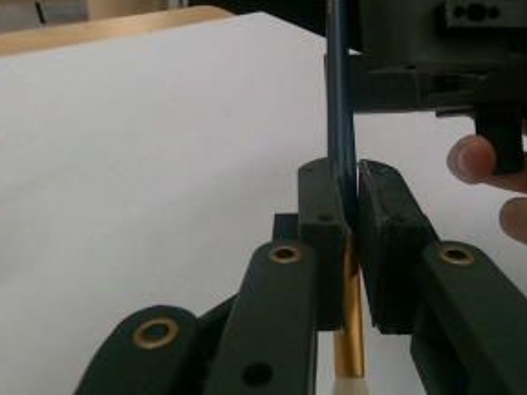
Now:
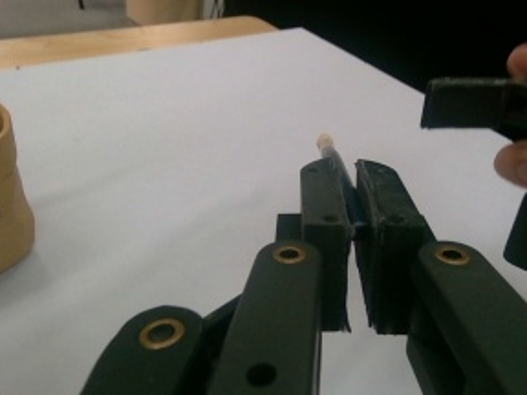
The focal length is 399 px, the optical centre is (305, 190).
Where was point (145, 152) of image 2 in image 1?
[82, 150]
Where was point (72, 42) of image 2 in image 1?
[4, 42]
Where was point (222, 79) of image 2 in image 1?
[174, 68]
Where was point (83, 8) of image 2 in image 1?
[43, 21]
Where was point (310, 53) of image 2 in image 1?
[271, 36]
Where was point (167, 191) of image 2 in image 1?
[107, 190]
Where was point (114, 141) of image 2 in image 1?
[45, 141]
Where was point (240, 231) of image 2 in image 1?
[194, 228]
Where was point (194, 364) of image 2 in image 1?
on the gripper
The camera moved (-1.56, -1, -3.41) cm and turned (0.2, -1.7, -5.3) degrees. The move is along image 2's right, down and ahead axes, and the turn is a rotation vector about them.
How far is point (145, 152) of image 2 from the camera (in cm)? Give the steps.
In image 1: (82, 150)
Lens distortion: small
With the camera's turn undone = (82, 150) rotated by (-0.2, 1.7, 5.3) degrees = (102, 132)
Parallax in x = 102 - 145 = -43 px
Pixels from centre = 102 - 305 = -203 px
Depth = (focal length × move right - pixels from centre × move ahead) / parallax = (399 × (-1.56) - (-203) × (-3.41)) / (-43) = (-622.44 - 692.23) / (-43) = -1314.67 / (-43) = 30.6 cm
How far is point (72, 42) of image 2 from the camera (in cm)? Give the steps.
In image 1: (4, 42)
Lens distortion: small
With the camera's turn undone = (4, 42) rotated by (-0.2, 1.7, 5.3) degrees = (37, 21)
Parallax in x = 37 - 72 = -35 px
Pixels from centre = 37 - 305 = -268 px
Depth = (focal length × move right - pixels from centre × move ahead) / parallax = (399 × (-1.56) - (-268) × (-3.41)) / (-35) = (-622.44 - 913.88) / (-35) = -1536.32 / (-35) = 43.9 cm
